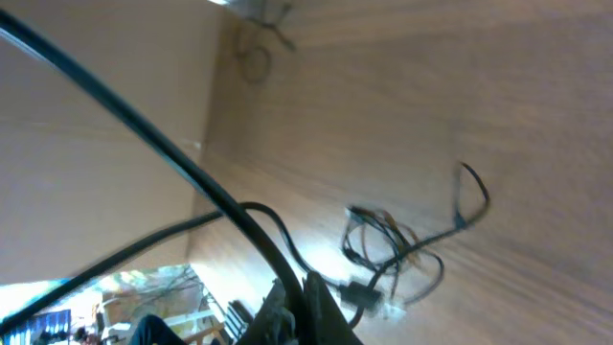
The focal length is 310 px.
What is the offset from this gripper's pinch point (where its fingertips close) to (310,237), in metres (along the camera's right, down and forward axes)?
(0.013, 0.081, 0.458)

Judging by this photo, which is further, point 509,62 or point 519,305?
point 509,62

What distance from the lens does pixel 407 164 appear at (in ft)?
1.355

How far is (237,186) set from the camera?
0.774 metres

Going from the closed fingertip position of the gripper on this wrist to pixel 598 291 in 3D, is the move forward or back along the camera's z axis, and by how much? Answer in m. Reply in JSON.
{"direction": "forward", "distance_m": 0.170}

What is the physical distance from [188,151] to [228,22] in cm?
39.5

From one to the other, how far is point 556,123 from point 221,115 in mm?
752

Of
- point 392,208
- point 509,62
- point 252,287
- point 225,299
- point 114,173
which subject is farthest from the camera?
point 114,173

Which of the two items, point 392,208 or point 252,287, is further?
point 252,287

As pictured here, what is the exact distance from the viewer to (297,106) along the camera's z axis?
606mm

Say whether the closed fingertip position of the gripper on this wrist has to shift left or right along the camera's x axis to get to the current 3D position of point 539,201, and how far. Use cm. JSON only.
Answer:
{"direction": "right", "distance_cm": 22.9}

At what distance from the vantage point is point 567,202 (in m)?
0.283

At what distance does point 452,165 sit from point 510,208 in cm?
7.6

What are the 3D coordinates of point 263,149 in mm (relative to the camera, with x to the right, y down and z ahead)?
(-88, -51, 689)

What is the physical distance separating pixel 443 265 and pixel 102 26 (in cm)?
89.9

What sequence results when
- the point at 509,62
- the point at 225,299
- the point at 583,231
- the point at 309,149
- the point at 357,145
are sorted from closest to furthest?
the point at 583,231 < the point at 509,62 < the point at 357,145 < the point at 309,149 < the point at 225,299

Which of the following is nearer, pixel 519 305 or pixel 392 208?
pixel 519 305

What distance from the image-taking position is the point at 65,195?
0.784 m

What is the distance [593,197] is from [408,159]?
18.7 centimetres

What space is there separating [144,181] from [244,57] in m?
0.453

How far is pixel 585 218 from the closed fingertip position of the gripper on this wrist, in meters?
0.307

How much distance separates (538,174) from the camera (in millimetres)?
301

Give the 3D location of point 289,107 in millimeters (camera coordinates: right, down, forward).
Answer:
(-28, -129, 625)

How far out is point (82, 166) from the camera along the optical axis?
79.3 centimetres

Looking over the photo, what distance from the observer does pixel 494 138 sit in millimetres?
334

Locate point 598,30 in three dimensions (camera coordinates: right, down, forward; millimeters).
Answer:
(263, -127, 276)

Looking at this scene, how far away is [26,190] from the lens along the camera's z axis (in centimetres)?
73.7
